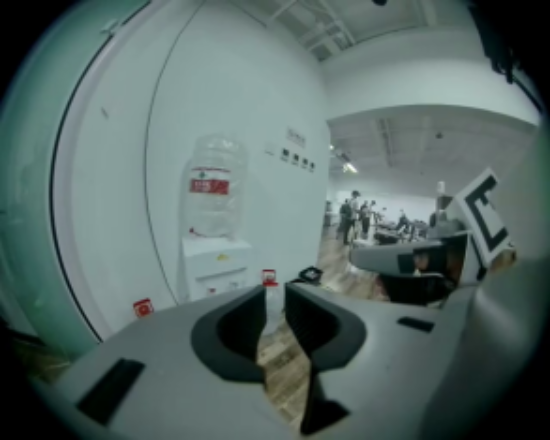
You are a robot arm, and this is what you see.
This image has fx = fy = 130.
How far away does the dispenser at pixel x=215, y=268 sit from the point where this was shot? 48.3 cm
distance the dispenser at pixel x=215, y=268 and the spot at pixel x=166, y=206 38.9 cm
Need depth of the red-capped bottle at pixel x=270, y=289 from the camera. 85.6 cm
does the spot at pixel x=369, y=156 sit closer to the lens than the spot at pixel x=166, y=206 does no
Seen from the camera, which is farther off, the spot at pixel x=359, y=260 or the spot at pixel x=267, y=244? the spot at pixel x=267, y=244
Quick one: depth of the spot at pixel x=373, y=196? 458.6 cm
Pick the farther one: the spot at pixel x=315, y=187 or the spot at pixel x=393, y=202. the spot at pixel x=393, y=202
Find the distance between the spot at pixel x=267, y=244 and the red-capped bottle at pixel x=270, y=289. 33.7 cm
